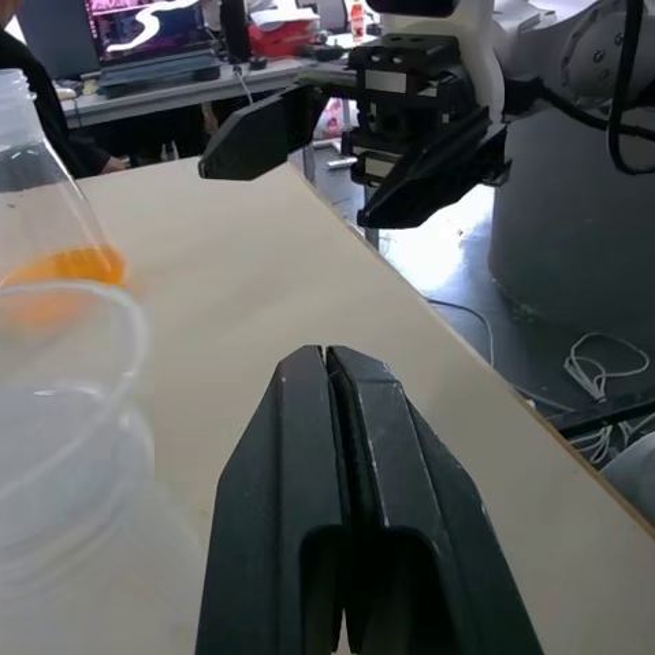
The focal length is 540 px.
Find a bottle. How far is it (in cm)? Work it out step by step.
Position in the image: (17, 156)
Edges: (8, 70), (61, 278)
Size in pixels = sqrt((61 - 8)**2 + (278 - 70)**2) = 215 px
Real size ~ 12.6 cm
Depth = focal length * real size / size in pixels = 540 * 12.6 / 215 = 31.6 cm
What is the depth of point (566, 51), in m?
0.264
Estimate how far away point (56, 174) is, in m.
0.342
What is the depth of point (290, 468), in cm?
6.2
